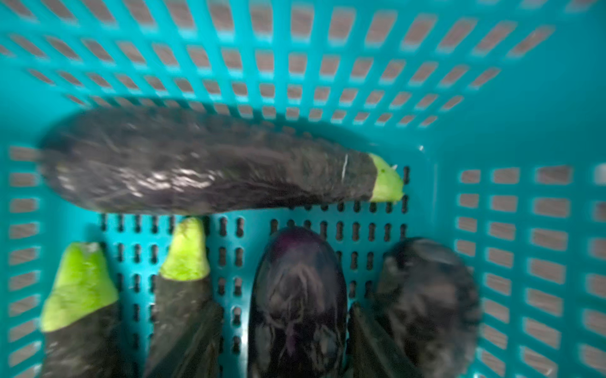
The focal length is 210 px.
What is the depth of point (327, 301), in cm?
7.9
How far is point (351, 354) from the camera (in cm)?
9.3
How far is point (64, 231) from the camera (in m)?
0.106
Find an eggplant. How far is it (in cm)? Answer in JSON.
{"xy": [296, 304], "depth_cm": 7.6}
